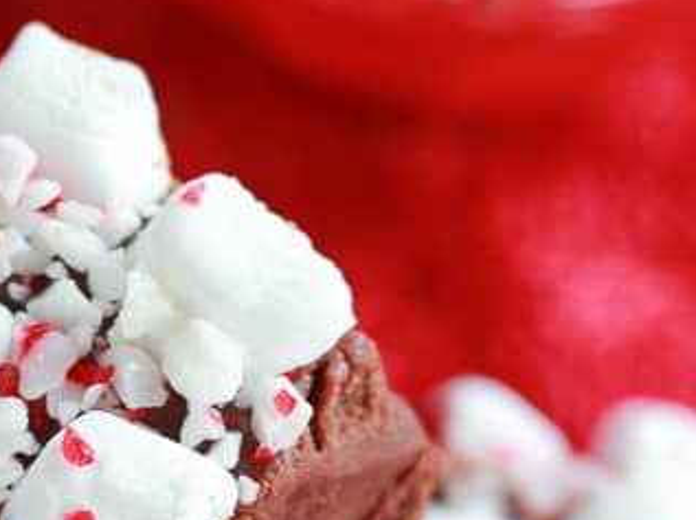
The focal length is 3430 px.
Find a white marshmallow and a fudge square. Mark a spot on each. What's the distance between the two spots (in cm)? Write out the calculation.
White marshmallow: pixel (121, 505), depth ≈ 19.0 cm
Fudge square: pixel (77, 402), depth ≈ 19.6 cm
Difference across the image ≈ 0.6 cm
Depth difference = 19.6 − 19.0 = 0.6 cm
Straight-line distance = √(difference across the image² + depth difference²) = √(0.6² + 0.6²) = 0.8 cm
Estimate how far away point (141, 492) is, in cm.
19.0
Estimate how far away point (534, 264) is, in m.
0.283
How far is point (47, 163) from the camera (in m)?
0.202
